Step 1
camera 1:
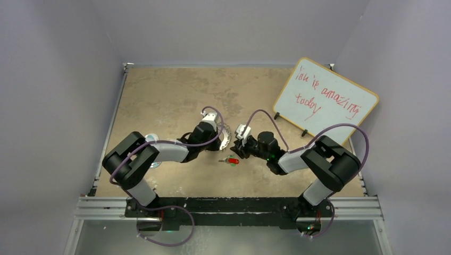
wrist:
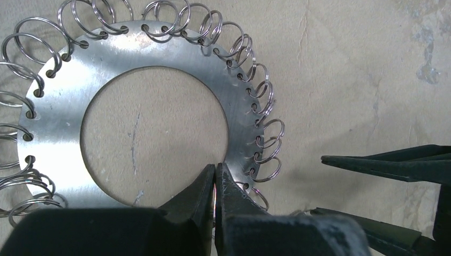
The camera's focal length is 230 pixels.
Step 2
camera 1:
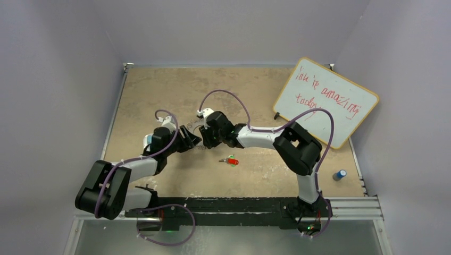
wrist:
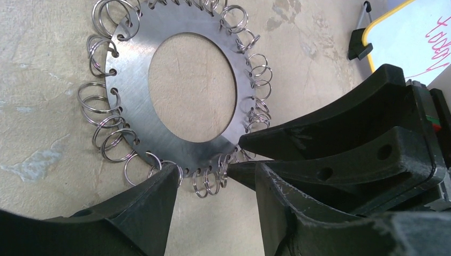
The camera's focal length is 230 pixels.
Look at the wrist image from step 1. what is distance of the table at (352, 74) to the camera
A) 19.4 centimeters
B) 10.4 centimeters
A)
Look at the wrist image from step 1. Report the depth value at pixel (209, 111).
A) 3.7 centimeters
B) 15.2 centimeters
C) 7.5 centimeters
B)
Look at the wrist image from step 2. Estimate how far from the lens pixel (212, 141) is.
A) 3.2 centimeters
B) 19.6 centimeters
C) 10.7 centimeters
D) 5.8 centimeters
B)
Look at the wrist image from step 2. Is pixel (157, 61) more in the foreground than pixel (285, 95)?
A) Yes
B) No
A)
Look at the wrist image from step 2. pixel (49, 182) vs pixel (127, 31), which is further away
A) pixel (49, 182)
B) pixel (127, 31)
B)
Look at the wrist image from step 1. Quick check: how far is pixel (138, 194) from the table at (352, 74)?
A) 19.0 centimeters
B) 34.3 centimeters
A)
